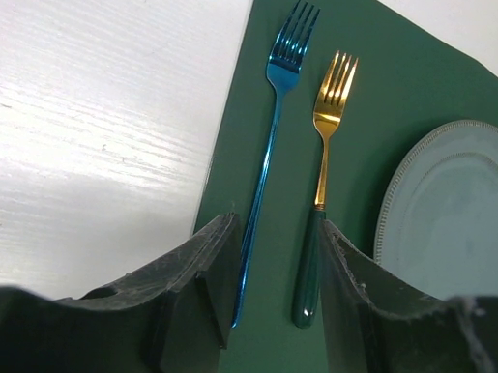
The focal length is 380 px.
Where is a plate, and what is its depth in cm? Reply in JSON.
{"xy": [461, 230], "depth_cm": 33.8}
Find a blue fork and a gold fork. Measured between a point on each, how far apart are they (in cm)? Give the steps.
Blue fork: at (289, 49), depth ~ 25.5 cm
Gold fork: at (335, 90), depth ~ 27.3 cm
Difference in the image plane ~ 4.0 cm
Depth difference = 27.3 - 25.5 = 1.8 cm
Straight-line distance = sqrt(difference in the image plane**2 + depth difference**2) = sqrt(4.0**2 + 1.8**2) = 4.4 cm
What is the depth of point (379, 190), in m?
0.301
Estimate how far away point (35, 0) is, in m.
0.193
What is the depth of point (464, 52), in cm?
35.0
